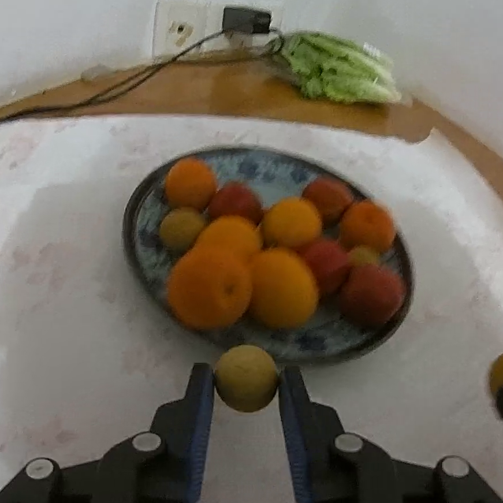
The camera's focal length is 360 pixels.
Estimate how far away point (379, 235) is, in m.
0.198
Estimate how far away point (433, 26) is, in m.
0.456
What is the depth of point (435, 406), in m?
0.168
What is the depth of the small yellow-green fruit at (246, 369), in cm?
12.7
